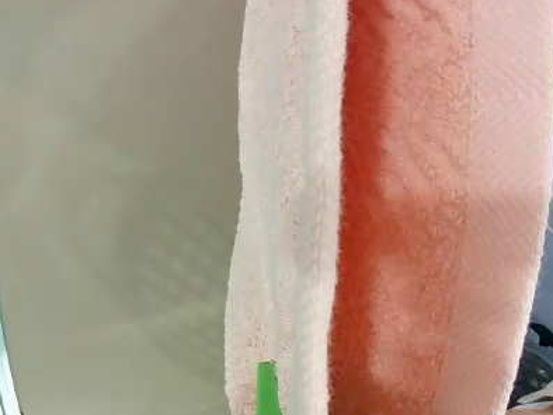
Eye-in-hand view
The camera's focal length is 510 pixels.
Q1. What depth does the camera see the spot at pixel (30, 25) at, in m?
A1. approximately 0.448 m

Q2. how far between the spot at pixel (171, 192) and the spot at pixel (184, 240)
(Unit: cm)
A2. approximately 5.0 cm

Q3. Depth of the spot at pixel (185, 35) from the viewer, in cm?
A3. approximately 47.6 cm

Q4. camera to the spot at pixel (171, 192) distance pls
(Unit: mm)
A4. approximately 494 mm

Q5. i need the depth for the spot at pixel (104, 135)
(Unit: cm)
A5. approximately 47.7 cm

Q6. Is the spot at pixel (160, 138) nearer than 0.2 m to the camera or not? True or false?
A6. false

